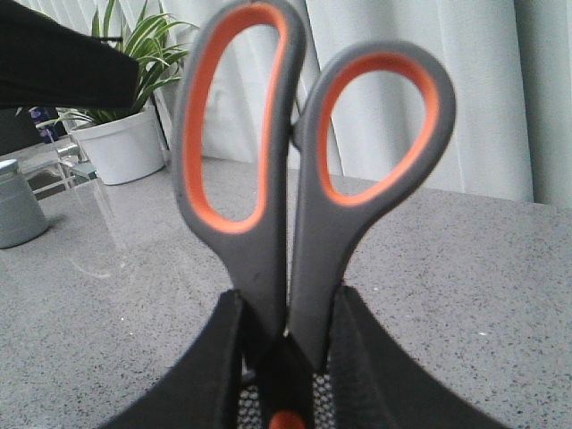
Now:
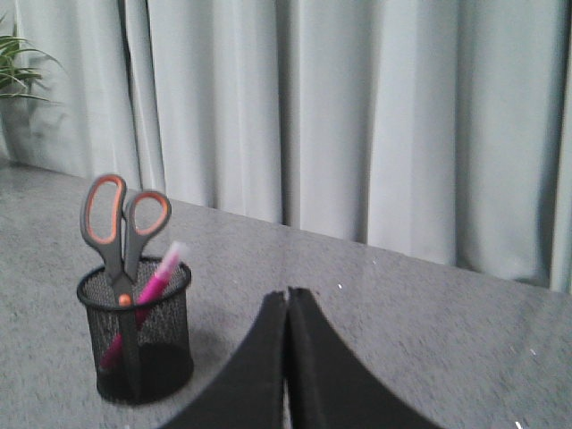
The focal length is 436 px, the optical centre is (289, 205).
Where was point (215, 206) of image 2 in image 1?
hidden
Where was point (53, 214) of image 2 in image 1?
hidden
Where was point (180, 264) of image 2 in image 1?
hidden
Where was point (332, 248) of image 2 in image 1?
out of view
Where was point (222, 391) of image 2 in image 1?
on the gripper
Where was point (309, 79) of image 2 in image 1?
out of view
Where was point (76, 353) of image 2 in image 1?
out of view
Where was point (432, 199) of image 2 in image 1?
out of view
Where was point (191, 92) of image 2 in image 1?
[362, 19]
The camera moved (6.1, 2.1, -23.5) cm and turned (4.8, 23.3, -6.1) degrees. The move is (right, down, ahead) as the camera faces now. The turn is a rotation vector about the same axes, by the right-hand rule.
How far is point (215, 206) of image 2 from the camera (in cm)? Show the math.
Match in image 1: hidden, so can't triangulate
Depth ≈ 84.8 cm
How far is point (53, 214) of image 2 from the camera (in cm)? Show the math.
Match in image 1: hidden, so can't triangulate
Depth ≈ 76.4 cm
